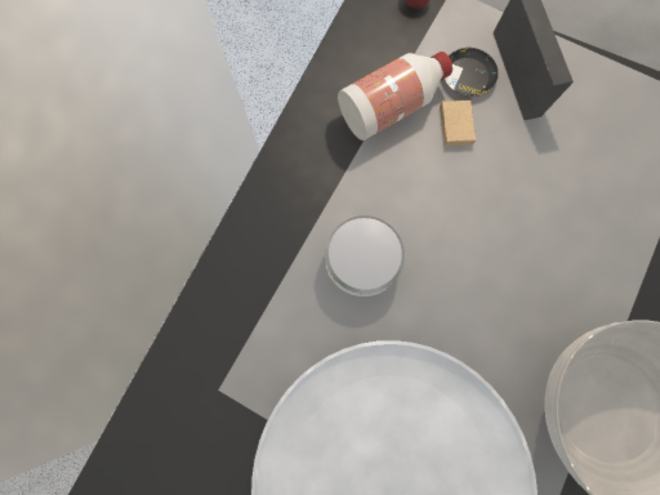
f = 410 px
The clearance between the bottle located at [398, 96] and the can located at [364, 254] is 94 mm.
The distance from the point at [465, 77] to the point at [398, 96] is 125 mm.
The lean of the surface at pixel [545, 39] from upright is 90°.
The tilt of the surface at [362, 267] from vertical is 90°.
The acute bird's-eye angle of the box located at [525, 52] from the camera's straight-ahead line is 11°.
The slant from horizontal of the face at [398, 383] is 0°.
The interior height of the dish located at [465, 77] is 9 mm.
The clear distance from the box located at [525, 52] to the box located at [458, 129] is 61 mm.
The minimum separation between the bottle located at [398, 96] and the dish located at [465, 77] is 6 mm.
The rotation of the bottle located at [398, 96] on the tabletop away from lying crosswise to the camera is 32°.
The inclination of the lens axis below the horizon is 77°.
